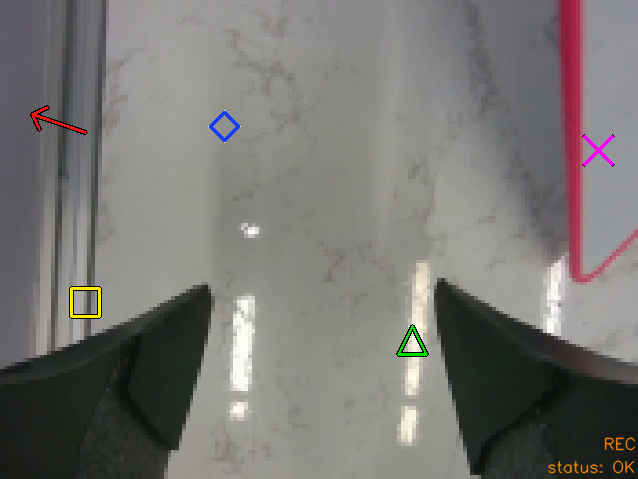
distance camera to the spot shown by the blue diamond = 11 inches
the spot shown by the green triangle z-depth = 11 inches
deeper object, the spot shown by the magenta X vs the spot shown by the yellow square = The spot shown by the yellow square
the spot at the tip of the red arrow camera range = 10 inches
